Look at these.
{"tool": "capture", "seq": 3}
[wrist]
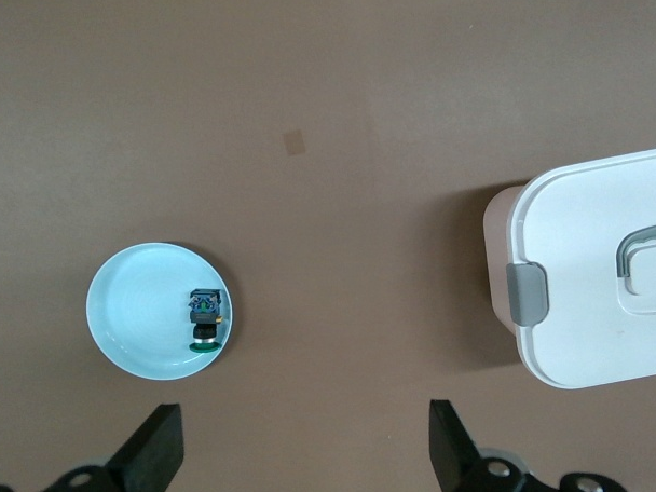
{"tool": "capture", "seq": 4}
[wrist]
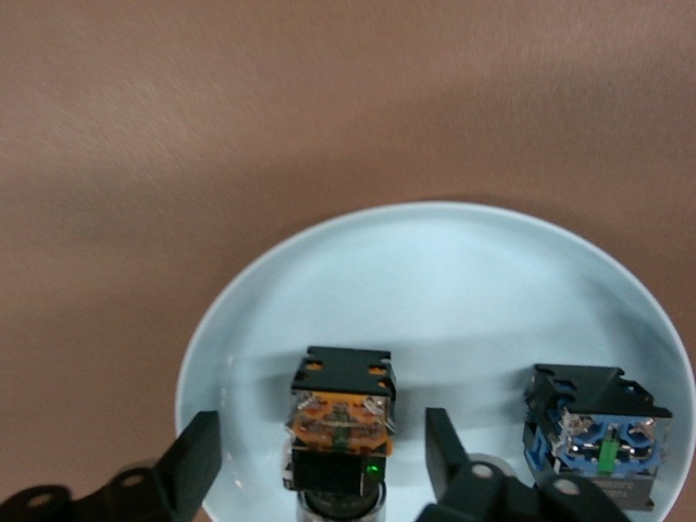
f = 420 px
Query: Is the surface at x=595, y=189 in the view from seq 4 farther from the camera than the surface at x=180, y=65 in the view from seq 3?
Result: No.
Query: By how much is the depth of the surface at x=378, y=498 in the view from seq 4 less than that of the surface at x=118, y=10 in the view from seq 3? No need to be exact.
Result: 35 centimetres.
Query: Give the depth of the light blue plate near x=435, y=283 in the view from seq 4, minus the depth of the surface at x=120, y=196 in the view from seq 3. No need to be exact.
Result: -39 centimetres.
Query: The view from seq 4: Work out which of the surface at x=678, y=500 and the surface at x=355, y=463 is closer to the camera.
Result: The surface at x=355, y=463.
